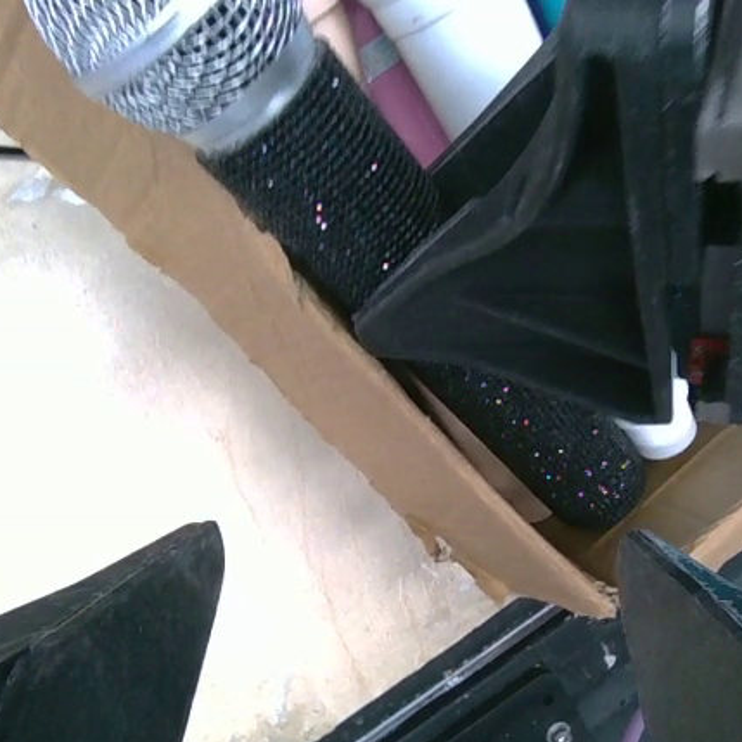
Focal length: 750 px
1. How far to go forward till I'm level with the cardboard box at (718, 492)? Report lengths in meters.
0.072 meters
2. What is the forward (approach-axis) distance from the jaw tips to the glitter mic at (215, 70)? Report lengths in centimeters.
6.6 centimeters
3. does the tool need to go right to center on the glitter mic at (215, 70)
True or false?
false
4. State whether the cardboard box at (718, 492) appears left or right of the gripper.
right
